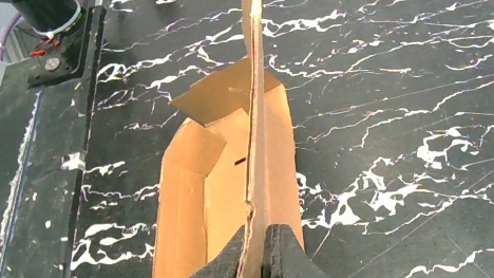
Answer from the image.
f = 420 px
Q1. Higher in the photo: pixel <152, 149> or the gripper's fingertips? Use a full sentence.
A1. Pixel <152, 149> is higher in the photo.

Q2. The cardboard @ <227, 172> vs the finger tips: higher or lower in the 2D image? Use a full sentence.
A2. In the 2D image, the cardboard @ <227, 172> appears higher than the finger tips.

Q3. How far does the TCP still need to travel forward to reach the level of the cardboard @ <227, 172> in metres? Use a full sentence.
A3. Moving straight along its axis, the tool tip reaches the level of the cardboard @ <227, 172> after 0.152 metres.

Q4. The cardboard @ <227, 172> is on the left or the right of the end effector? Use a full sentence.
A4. Relative to the end effector, the cardboard @ <227, 172> falls on the left.

